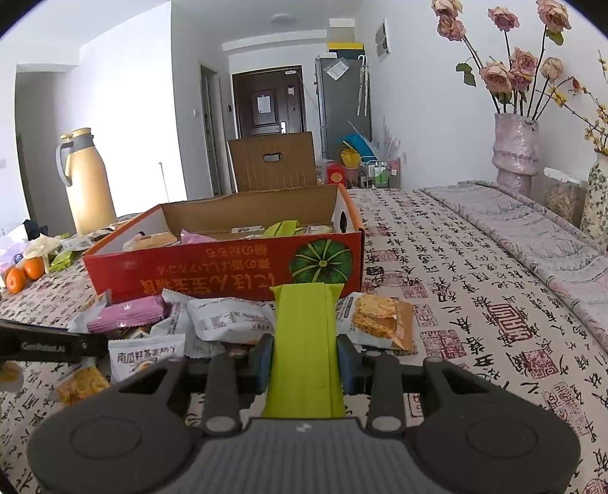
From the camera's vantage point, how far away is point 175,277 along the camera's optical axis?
272mm

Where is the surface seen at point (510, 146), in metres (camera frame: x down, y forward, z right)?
(-0.307, 0.492, 0.494)

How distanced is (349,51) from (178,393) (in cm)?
346.4

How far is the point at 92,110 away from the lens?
213.1 cm

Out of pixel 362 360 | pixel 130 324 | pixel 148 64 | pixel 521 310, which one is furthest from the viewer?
pixel 148 64

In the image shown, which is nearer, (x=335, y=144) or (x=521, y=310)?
(x=521, y=310)

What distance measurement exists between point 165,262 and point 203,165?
10.944ft

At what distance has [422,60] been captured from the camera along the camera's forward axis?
1130mm

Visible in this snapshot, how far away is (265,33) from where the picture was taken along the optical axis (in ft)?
10.315

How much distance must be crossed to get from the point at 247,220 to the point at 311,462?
0.460 meters

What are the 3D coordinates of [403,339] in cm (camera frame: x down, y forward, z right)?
(5.1, 20.7, 7.7)

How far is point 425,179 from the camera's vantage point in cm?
148.0

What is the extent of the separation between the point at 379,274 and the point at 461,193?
474 millimetres

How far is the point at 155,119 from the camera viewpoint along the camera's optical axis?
228.4 centimetres

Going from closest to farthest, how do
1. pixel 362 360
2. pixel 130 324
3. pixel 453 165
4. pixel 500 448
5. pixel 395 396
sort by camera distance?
pixel 500 448 < pixel 395 396 < pixel 362 360 < pixel 130 324 < pixel 453 165

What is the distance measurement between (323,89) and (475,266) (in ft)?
9.886

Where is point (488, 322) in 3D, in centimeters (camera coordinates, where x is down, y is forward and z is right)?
(4.4, 22.0, 17.0)

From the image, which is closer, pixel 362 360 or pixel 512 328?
pixel 362 360

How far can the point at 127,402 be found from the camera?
2.19 inches

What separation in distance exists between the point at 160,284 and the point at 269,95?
191.23 inches

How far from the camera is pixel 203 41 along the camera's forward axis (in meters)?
2.621

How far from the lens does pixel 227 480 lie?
0.129 ft

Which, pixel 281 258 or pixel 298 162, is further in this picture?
pixel 298 162
